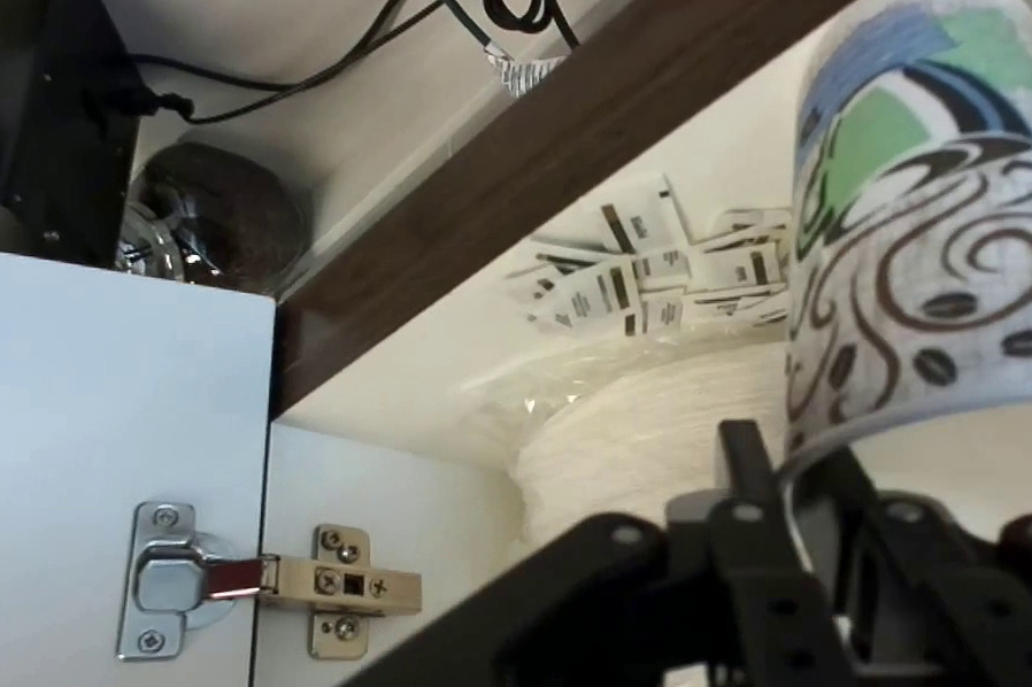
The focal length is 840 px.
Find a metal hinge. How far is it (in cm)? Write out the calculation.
Location: (191, 577)
Endpoints: (126, 581), (421, 581)
Apparent size = 421 − 126 = 295 px
Real size ≈ 11.1 cm
Distance from the camera = focal length × real size / apparent size = 840 × 11.1 / 295 = 31.6 cm
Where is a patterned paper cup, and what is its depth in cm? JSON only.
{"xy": [999, 361], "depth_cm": 12.6}
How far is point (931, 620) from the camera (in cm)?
10.0
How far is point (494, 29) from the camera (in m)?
0.766
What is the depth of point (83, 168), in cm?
84.8
